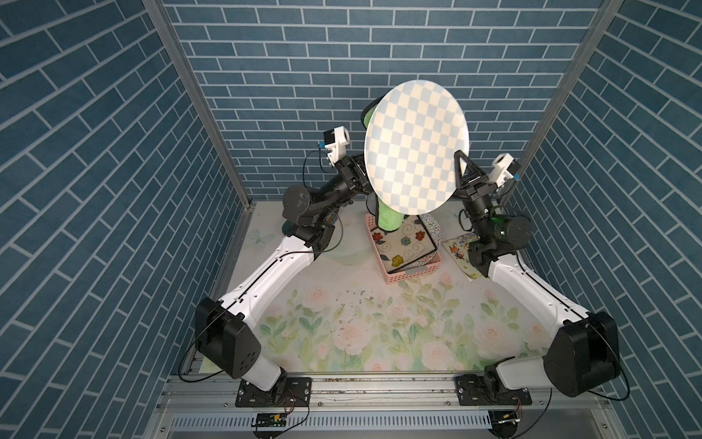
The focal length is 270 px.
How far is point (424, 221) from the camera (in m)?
1.04
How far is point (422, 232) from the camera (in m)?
1.01
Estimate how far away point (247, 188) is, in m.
1.22
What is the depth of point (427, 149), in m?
0.55
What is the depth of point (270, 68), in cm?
83.7
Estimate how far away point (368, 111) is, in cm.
48.1
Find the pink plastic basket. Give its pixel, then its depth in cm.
(425, 265), 94.1 cm
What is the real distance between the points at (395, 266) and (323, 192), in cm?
53.2
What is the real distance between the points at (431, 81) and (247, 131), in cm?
75.8
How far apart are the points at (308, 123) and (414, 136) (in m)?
0.58
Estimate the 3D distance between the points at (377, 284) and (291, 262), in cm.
52.2
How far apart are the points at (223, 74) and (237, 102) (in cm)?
9.3
